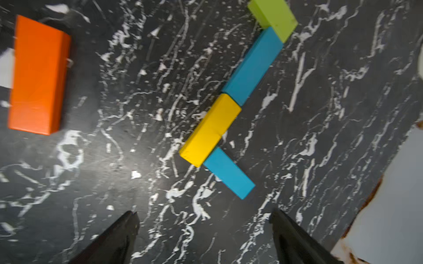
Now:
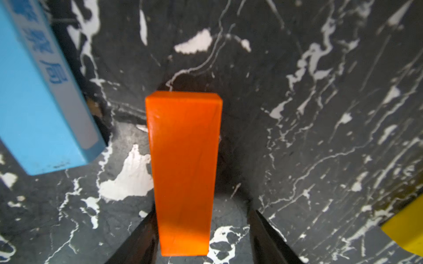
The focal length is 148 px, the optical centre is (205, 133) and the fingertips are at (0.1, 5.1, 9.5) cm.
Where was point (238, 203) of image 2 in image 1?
[84, 112]
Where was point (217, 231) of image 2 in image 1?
[68, 134]
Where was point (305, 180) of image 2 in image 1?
[127, 105]
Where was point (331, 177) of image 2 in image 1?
[142, 106]
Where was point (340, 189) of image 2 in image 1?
[149, 117]
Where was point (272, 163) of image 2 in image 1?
[105, 87]
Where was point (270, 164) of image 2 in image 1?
[103, 88]
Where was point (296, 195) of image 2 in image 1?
[124, 115]
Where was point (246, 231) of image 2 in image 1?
[91, 138]
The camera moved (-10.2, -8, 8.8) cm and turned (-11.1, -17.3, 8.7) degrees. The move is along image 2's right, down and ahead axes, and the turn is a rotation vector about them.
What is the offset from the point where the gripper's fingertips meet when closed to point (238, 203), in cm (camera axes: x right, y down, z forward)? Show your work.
In image 1: (84, 112)
Lens distortion: small
Without the rotation = (84, 112) rotated by (11.1, 17.3, -8.7) degrees = (139, 101)
Disparity in y = 101 - 203 = -102 px
Pixels from centre = 101 - 133 = -32 px
Depth = (focal length × move down - pixels from centre × move ahead) / disparity = (148 × (-8) - (-32) × 8.8) / (-102) = (-1184 - (-281.6)) / (-102) = -902.4 / (-102) = 8.8 cm
Right of the camera ≈ 2.0 cm
Down from the camera ≈ 3.9 cm
From the fingertips = (right, down, depth) - fingertips = (2.0, 3.9, 8.8) - (0.1, 5.1, 9.5) = (1.9, -1.2, -0.7) cm
Between the fingers? maybe
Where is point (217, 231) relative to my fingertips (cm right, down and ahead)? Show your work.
In image 1: (68, 134)
Lens distortion: small
Without the rotation = (68, 134) rotated by (11.1, 17.3, -8.7) degrees = (133, 122)
Disparity in y = 122 - 231 = -109 px
Pixels from centre = 122 - 133 = -11 px
Depth = (focal length × move down - pixels from centre × move ahead) / disparity = (148 × (-8) - (-11) × 8.8) / (-109) = (-1184 - (-96.8)) / (-109) = -1087.2 / (-109) = 10.0 cm
Right of the camera ≈ 0.8 cm
Down from the camera ≈ 6.2 cm
From the fingertips = (right, down, depth) - fingertips = (0.8, 6.2, 10.0) - (0.1, 5.1, 9.5) = (0.7, 1.1, 0.5) cm
Between the fingers? maybe
